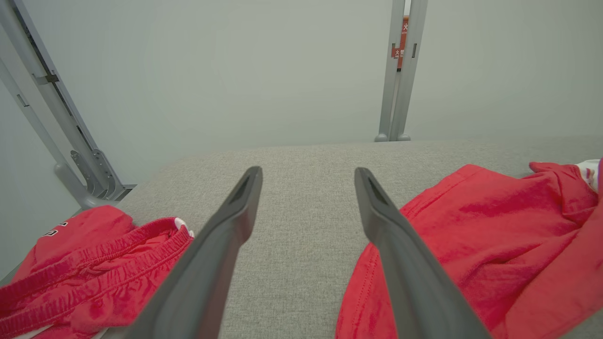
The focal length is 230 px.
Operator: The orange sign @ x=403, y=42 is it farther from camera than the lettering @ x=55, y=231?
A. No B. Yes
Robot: B
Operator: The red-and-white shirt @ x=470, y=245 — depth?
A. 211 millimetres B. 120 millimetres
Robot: A
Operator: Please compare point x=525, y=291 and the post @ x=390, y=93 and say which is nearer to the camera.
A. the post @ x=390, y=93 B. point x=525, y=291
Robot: B
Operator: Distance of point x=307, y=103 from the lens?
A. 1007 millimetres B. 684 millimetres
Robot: B
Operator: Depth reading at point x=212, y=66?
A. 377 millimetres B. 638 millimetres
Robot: B
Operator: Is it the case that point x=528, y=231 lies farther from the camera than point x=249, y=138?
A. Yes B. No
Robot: B
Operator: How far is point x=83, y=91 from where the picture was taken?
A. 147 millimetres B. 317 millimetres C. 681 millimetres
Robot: C
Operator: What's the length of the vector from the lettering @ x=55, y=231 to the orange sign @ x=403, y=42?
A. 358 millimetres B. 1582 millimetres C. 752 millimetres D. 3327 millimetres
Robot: C
